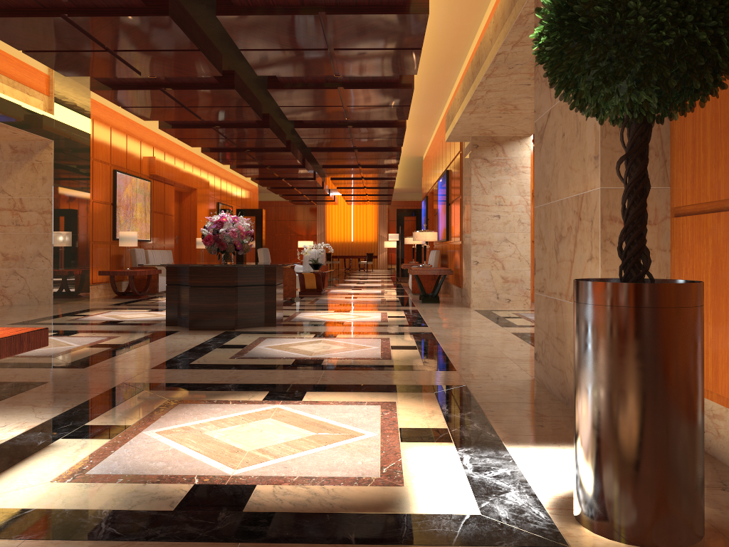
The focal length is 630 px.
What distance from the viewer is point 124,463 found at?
2.61m

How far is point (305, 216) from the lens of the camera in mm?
34805

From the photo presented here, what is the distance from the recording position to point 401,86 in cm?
925

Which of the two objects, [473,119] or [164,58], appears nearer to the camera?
[164,58]

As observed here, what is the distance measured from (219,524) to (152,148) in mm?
14386

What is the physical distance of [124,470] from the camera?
253 cm

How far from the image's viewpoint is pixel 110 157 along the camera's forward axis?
12909mm

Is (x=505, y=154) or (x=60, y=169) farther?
(x=60, y=169)

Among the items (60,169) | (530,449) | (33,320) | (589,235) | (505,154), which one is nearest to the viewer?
(530,449)

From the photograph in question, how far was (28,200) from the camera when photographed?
10.5 meters

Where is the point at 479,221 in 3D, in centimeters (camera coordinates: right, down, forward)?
(183, -43, 1003)

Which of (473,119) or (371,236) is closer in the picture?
(473,119)

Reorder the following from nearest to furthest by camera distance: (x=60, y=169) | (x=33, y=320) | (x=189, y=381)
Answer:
1. (x=189, y=381)
2. (x=33, y=320)
3. (x=60, y=169)

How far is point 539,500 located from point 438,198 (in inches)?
503

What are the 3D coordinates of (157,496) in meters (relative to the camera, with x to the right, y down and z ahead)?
(-0.74, 0.89, 2.26)

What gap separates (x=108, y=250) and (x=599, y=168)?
11.6 metres

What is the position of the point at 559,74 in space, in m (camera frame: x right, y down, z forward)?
(0.63, -0.56, 2.03)

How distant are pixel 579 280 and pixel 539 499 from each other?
2.67ft

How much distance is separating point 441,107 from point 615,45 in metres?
12.8

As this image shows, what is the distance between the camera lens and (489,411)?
137 inches

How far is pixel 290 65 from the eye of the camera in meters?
8.09

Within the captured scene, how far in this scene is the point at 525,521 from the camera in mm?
2058

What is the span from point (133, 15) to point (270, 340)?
11.8 ft
